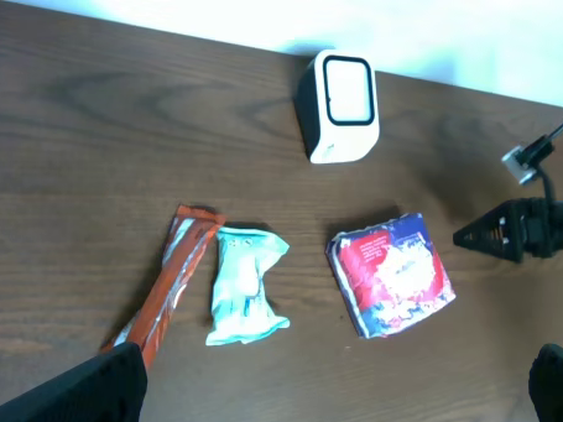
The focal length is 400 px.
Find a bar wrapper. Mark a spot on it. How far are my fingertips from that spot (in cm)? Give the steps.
Where the fingertips would meet: pixel (333, 365), depth: about 9.5 cm
Bar wrapper: pixel (396, 288), depth: about 46.4 cm
Forward = object depth - fingertip depth = 46.4 - 9.5 = 36.9 cm
Right of the fingertips: about 6.9 cm
Down from the fingertips: about 4.2 cm
Straight-line distance = sqrt(forward^2 + right^2 + down^2) = sqrt(36.9^2 + 6.9^2 + 4.2^2) = 37.8 cm
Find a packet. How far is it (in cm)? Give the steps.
Position in the image: (253, 248)
Opposite edges: (247, 342), (252, 229)
Apparent size = sqrt((252 - 247)^2 + (342 - 229)^2) = 113 px
Actual size: about 11.7 cm
Depth = focal length * actual size / apparent size = 400 * 11.7 / 113 = 41.4 cm
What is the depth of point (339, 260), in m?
0.46
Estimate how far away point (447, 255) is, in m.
0.60
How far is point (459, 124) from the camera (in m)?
0.71
